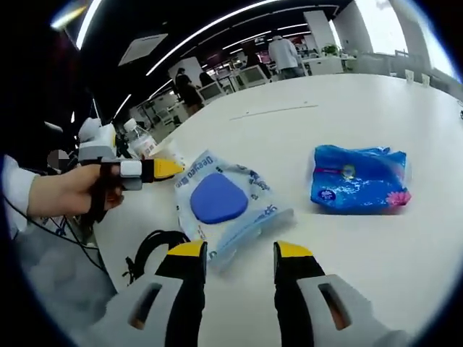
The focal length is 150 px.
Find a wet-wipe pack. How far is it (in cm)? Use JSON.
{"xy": [261, 213], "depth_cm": 16.5}
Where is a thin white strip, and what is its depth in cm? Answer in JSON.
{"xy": [129, 95], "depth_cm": 400.7}
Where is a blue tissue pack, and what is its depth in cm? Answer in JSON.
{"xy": [354, 181], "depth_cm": 14.2}
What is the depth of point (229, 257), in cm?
13.1
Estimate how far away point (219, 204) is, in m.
0.203
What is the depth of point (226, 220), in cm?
18.3
